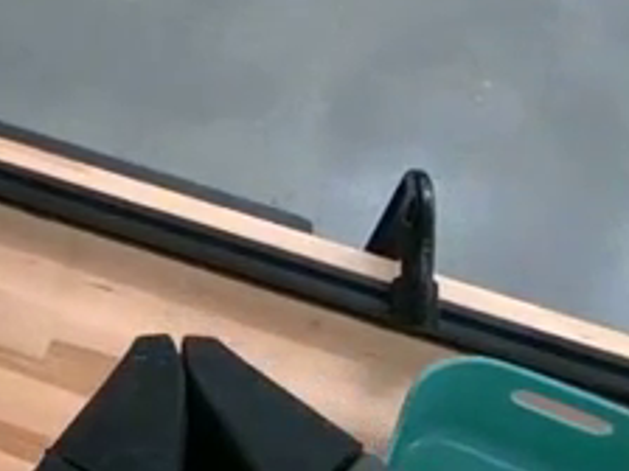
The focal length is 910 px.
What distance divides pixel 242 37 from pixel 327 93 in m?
0.19

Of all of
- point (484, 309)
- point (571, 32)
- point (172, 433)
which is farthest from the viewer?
point (571, 32)

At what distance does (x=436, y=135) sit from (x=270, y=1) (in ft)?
1.32

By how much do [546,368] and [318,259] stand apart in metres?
0.13

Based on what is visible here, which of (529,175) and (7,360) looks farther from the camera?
(529,175)

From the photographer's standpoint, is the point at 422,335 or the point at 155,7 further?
the point at 155,7

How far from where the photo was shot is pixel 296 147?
160.7cm

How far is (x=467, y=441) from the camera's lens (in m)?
0.51

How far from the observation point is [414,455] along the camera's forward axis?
50.9 centimetres

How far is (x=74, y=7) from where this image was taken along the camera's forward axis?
1.67m

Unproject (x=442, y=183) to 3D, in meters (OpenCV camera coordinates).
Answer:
(0.204, -0.089, 1.625)

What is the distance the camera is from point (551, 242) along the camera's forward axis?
1.61m

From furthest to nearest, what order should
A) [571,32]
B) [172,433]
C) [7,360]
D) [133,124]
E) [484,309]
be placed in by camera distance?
1. [571,32]
2. [133,124]
3. [484,309]
4. [7,360]
5. [172,433]

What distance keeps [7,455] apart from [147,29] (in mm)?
1307

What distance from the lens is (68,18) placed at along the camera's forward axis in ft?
5.41

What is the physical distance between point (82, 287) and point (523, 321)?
24.9 cm

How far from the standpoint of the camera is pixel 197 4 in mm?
1716

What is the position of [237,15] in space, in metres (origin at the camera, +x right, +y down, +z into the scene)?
(-0.147, -0.414, 1.718)

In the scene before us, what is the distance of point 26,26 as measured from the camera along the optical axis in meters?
1.63

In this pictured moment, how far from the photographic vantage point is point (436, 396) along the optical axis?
1.575 feet

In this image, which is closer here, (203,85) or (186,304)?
(186,304)

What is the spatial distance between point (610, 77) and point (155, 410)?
5.965ft

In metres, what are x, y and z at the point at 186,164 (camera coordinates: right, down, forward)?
(-0.220, -0.123, 1.553)
